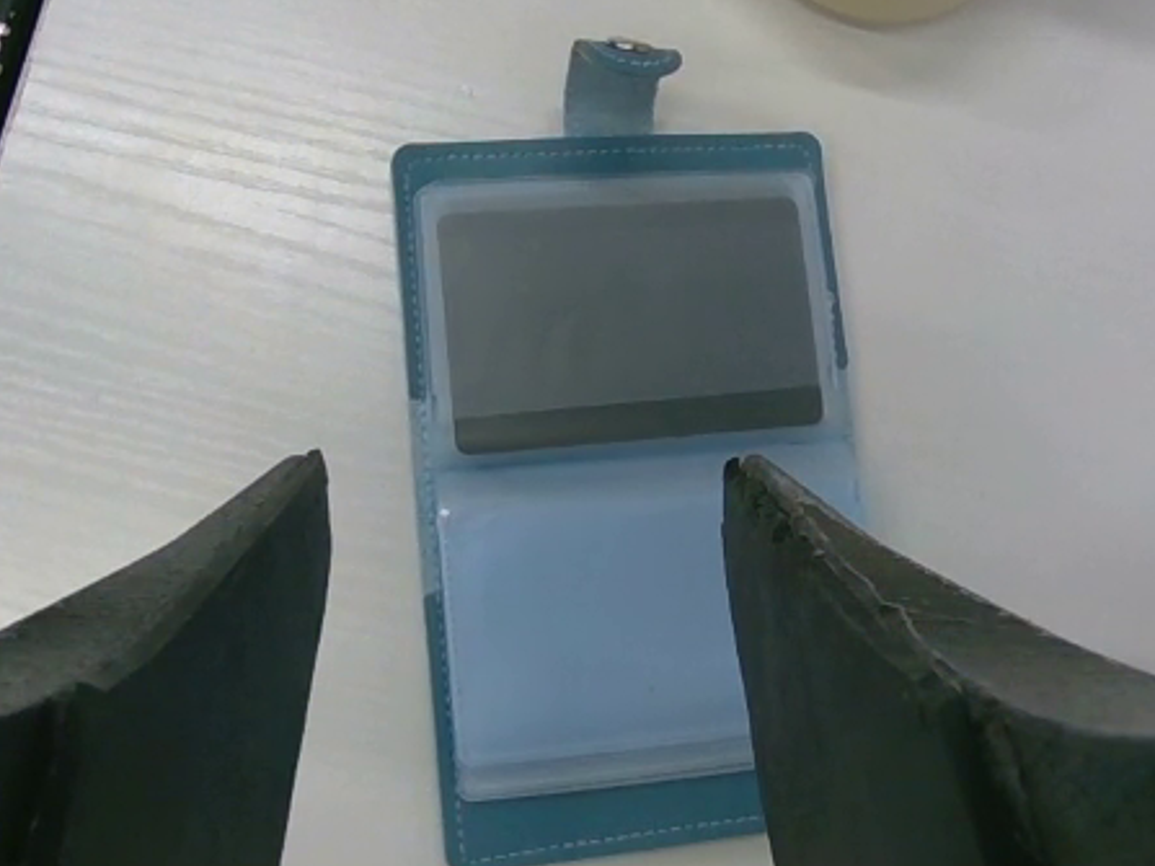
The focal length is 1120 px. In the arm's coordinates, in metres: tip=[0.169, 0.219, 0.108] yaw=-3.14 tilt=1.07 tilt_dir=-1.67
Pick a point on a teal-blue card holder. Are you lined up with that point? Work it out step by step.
Teal-blue card holder: pixel (611, 249)
Spot straight below the gripper: (445, 503)
Error right in the picture ≈ 0.036 m
Error up in the picture ≈ 0.058 m
Picture right, in the arm's axes = (cos(yaw), sin(yaw)) = (cos(-3.14), sin(-3.14)) = (-1.000, -0.002)
Picture up, in the arm's axes = (-sin(yaw), cos(yaw)) = (0.002, -1.000)
Move = error right * picture right + error up * picture up = 0.036 * (-1.000, -0.002) + 0.058 * (0.002, -1.000) = (-0.036, -0.058) m
New position = tip + move = (0.169, 0.219) + (-0.036, -0.058) = (0.133, 0.161) m
Length of the move = sqrt((-0.036)^2 + (-0.058)^2) = 0.068 m
Lined up (within 0.02 m)? 0.068 >= 0.02, so no
